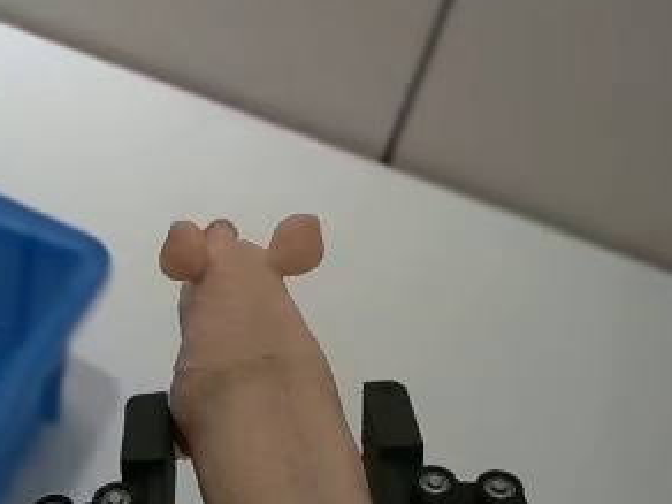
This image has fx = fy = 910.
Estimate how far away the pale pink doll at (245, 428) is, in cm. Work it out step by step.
Actual size ~ 2.9 cm
Endpoints: (183, 444), (341, 405)
Apparent size = sqrt((341 - 183)**2 + (444 - 405)**2) = 163 px
Distance from the camera = focal length * actual size / apparent size = 910 * 2.9 / 163 = 16.2 cm
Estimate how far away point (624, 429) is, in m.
0.40
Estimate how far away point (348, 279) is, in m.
0.43
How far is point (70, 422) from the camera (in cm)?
33.8
